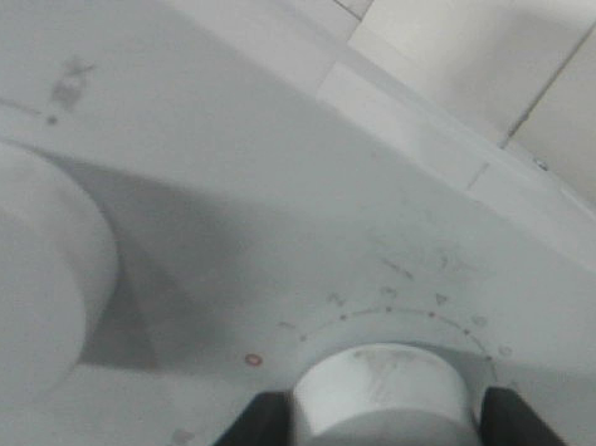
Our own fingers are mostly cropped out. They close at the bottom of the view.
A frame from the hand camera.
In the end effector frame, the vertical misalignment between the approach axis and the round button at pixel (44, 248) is 46 millimetres up.
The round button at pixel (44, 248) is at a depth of 83 millimetres.
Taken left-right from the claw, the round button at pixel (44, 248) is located 44 millimetres to the left.
